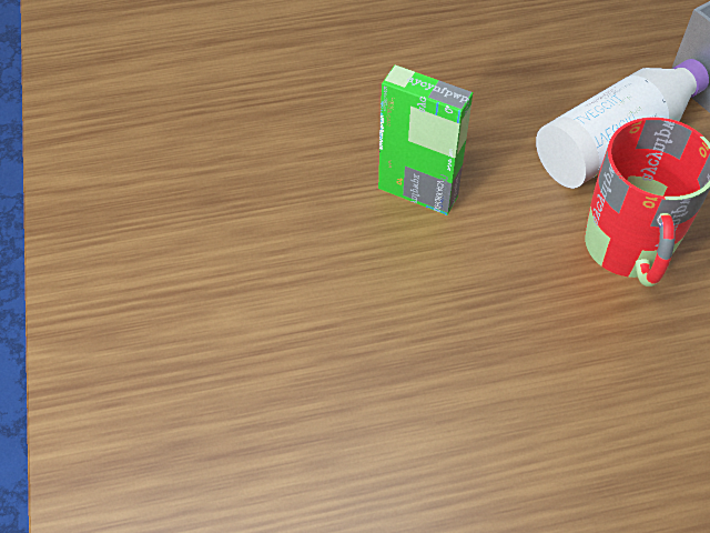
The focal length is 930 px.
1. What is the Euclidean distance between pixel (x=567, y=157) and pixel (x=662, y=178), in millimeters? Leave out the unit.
75
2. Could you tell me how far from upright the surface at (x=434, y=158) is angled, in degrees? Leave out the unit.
0
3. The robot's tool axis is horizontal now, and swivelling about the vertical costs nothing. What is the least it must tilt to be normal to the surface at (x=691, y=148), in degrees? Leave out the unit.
0
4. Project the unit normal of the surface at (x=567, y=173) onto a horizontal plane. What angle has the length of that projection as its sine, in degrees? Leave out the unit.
90
